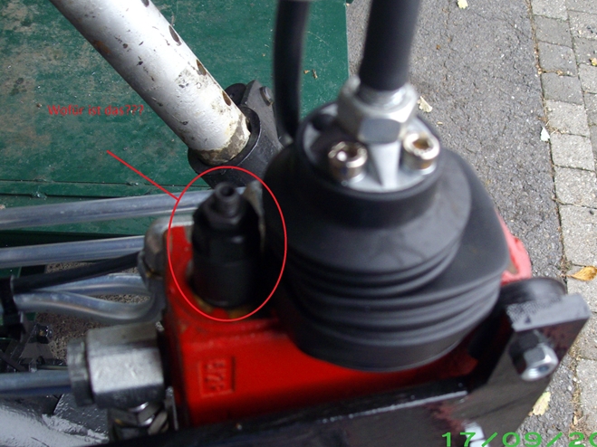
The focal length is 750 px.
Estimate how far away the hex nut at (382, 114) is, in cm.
24.4
